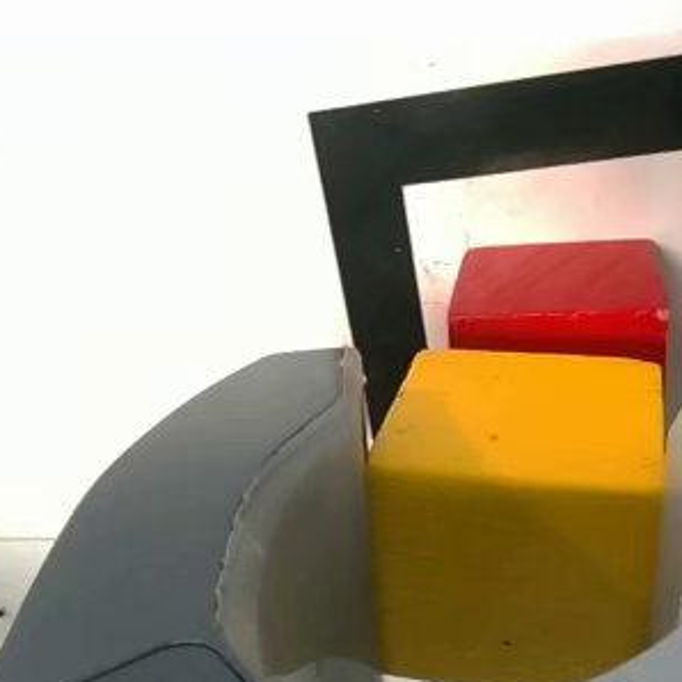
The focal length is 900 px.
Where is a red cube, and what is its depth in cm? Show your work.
Location: (577, 296)
Opposite edges: (456, 285), (666, 305)
Apparent size = √((666 − 456)² + (305 − 285)²) = 211 px
True size ≈ 4.1 cm
Distance from the camera = focal length × true size ÷ apparent size = 900 × 4.1 ÷ 211 = 17.5 cm
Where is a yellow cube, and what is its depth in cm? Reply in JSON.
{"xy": [532, 532], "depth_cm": 11.5}
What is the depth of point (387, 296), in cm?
21.0
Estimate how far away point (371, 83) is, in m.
0.186
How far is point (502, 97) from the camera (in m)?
0.183
